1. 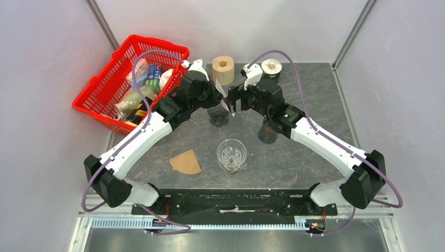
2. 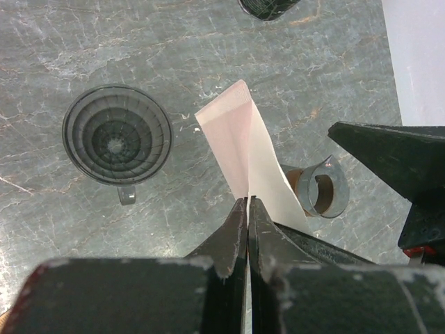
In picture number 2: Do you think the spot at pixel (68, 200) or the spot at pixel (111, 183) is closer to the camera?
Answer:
The spot at pixel (111, 183).
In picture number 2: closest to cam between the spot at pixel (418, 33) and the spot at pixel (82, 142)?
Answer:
The spot at pixel (82, 142).
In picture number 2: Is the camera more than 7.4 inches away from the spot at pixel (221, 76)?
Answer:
Yes.
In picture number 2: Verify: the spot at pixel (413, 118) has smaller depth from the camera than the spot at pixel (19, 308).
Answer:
No.
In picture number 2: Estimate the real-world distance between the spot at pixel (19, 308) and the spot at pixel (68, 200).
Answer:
14.5 inches.
